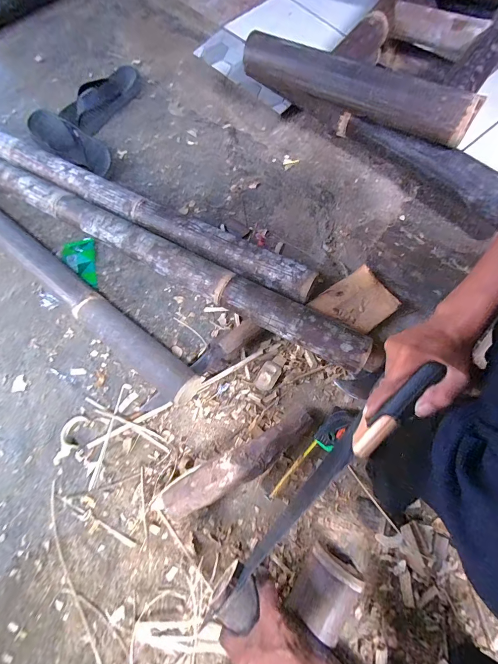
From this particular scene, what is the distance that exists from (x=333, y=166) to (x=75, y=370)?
75.9 cm

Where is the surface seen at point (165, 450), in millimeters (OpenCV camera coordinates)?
(-156, 222, 556)

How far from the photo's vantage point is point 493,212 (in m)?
0.56

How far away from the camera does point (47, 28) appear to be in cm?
99.2

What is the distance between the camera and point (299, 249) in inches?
26.56

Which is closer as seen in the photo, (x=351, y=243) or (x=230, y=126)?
(x=351, y=243)

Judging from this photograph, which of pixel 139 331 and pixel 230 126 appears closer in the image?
pixel 139 331

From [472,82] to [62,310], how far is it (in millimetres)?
916

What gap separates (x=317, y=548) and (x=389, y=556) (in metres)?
0.12

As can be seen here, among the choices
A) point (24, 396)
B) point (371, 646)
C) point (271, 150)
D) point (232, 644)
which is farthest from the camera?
point (271, 150)

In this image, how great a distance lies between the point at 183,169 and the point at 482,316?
74.3cm

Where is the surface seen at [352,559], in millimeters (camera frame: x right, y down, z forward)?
(167, 367, 478)

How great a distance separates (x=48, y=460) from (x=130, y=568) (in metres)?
0.24

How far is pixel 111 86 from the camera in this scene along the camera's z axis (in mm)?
837

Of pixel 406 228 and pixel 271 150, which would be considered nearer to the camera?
pixel 406 228

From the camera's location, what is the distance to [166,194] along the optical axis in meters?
0.75

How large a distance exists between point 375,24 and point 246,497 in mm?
983

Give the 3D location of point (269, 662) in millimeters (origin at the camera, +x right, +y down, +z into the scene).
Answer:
(23, 377, 338)

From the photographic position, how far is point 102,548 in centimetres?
50.8

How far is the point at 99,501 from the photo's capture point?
532 mm

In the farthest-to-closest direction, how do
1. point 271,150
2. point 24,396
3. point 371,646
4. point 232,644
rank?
1. point 271,150
2. point 24,396
3. point 371,646
4. point 232,644

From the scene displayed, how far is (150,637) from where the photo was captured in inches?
17.85

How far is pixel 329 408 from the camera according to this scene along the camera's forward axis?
561mm
